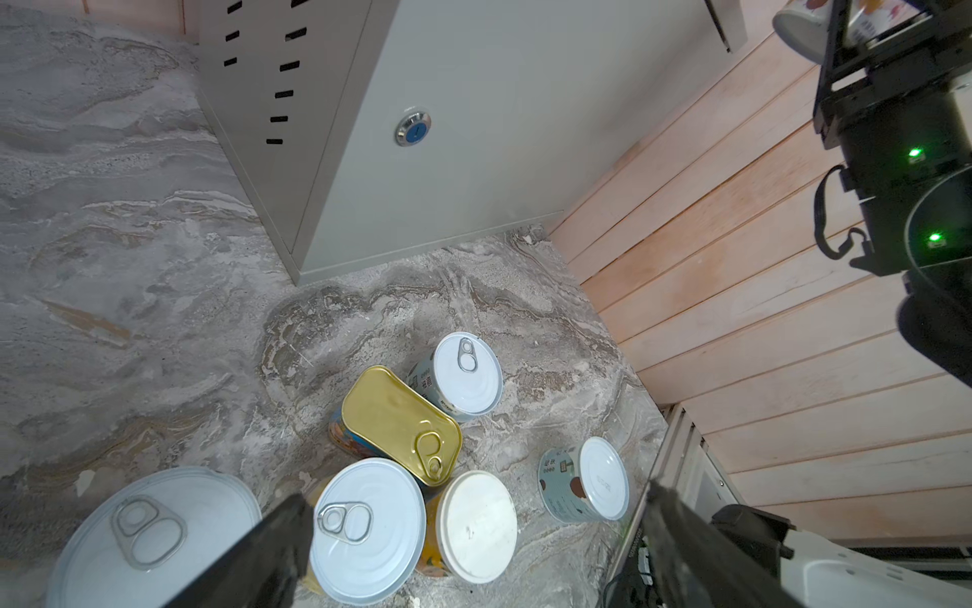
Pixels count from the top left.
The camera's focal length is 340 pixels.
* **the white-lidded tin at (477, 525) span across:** 69 mm
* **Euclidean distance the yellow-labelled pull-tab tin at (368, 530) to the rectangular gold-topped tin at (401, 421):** 73 mm
